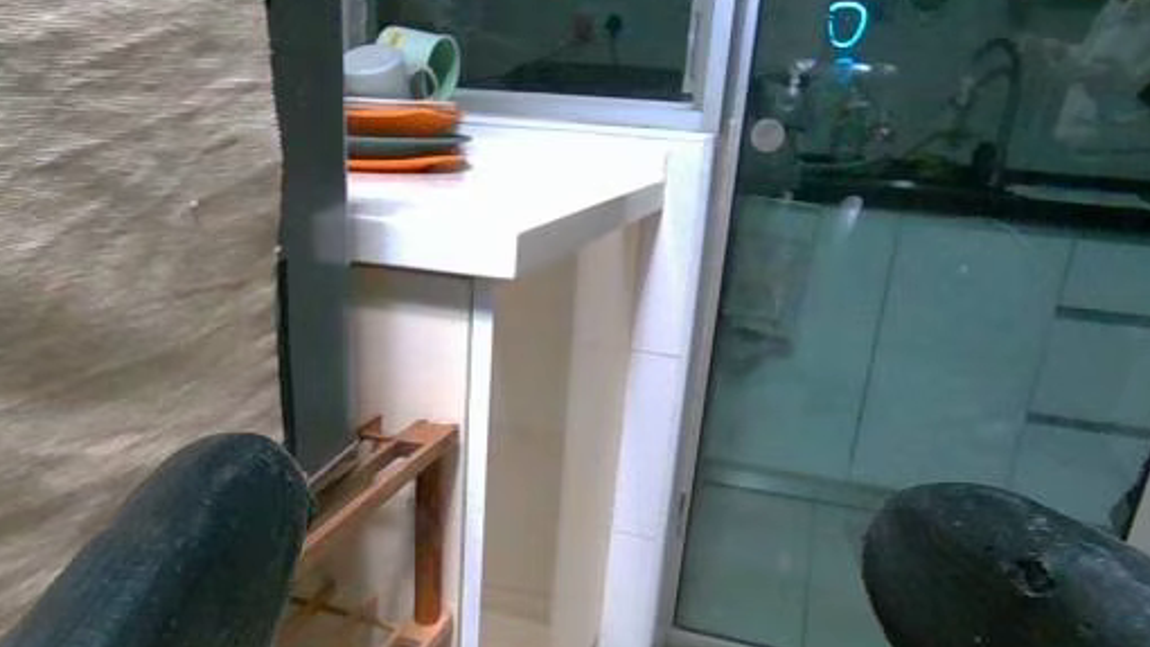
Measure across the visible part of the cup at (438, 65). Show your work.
True size ~ 8.7 cm
Endpoints: (404, 27), (457, 86)
Apparent size = sqrt((457 - 404)**2 + (86 - 27)**2) = 79 px
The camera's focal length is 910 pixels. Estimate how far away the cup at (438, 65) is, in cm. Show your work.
Depth = focal length * true size / apparent size = 910 * 8.7 / 79 = 100.2 cm
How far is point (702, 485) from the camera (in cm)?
132.5
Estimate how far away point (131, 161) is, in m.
0.366
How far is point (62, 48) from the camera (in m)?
0.329
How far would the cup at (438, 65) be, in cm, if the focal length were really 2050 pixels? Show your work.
Depth = focal length * true size / apparent size = 2050 * 8.7 / 79 = 225.8 cm
